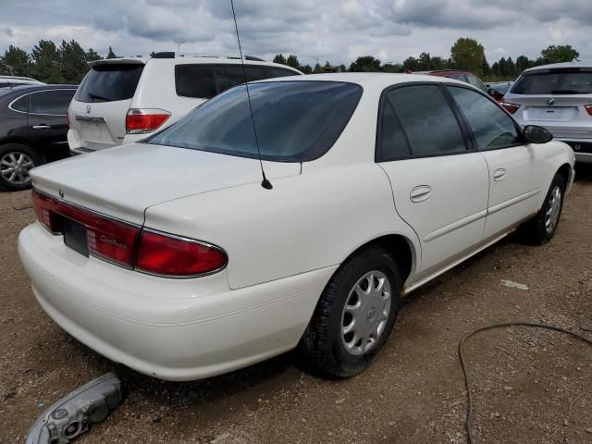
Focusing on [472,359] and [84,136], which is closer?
[472,359]

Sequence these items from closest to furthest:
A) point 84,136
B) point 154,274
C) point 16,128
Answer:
point 154,274, point 84,136, point 16,128

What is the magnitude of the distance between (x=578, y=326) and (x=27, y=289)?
382 centimetres

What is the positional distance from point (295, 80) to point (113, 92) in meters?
3.38

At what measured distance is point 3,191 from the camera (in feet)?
24.2

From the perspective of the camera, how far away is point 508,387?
2.56m

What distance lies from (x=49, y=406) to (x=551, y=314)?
3.00m

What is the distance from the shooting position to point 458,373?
8.77 feet

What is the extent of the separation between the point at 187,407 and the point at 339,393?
2.41 feet

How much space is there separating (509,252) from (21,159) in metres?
6.65

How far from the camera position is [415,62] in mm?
61375

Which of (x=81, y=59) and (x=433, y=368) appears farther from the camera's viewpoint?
(x=81, y=59)

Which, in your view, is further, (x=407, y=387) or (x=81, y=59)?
(x=81, y=59)

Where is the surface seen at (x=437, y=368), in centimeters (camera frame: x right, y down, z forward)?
(75, 78, 272)

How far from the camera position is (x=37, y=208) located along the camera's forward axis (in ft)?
8.59

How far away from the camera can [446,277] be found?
13.0ft

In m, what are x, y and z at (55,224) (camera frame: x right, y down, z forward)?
(-1.17, 0.01, 2.46)

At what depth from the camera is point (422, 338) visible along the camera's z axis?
9.96 feet

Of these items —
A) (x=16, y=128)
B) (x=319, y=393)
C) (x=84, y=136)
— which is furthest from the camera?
(x=16, y=128)

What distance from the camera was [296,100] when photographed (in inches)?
111

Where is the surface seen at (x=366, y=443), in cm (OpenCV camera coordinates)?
(30, 95, 218)

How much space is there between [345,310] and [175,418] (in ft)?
3.06

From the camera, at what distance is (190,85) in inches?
231
